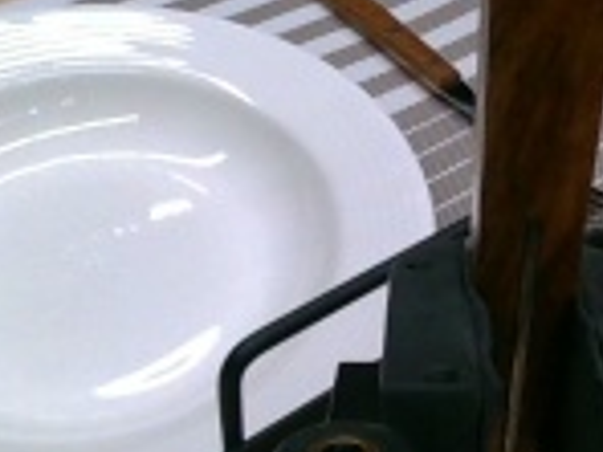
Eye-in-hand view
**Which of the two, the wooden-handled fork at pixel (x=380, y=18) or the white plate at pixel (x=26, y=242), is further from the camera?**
the wooden-handled fork

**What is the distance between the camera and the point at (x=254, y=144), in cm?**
approx. 31.7 cm

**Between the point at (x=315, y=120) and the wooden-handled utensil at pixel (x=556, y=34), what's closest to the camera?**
the wooden-handled utensil at pixel (x=556, y=34)

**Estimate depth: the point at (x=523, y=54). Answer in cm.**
approx. 7.5 cm

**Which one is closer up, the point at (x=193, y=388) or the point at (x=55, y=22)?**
the point at (x=193, y=388)

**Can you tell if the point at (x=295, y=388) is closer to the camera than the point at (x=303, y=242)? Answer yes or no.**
yes

